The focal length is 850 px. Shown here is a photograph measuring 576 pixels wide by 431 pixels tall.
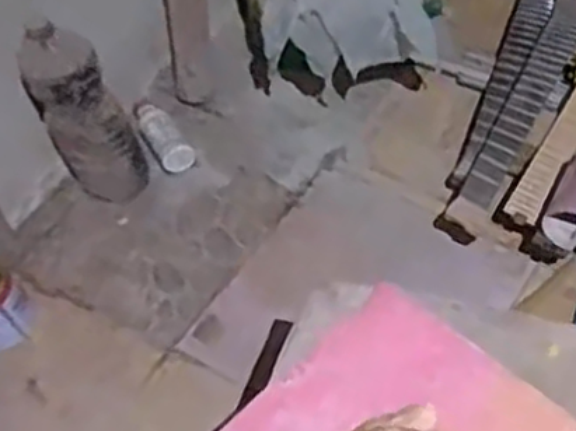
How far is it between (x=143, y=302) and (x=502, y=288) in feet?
1.728

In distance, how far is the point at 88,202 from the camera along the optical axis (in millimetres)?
1480

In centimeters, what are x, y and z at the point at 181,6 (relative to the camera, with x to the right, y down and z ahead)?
(-14.9, -32.7, 150.6)

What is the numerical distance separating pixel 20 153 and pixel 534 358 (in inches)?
38.09

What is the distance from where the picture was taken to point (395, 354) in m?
0.753

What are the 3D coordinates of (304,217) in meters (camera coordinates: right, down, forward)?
(0.035, 0.005, 1.408)

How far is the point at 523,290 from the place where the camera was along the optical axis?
1259 millimetres

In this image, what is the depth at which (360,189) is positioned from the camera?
55.66 inches

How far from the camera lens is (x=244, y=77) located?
5.131 ft

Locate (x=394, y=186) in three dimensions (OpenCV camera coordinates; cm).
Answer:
(17.6, -4.6, 139.9)

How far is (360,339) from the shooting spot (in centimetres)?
76.4

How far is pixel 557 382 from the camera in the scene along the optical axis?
72.2 cm

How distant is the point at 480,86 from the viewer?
4.808ft

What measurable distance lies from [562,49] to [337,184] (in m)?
0.442

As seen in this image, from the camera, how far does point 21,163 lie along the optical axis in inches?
57.85
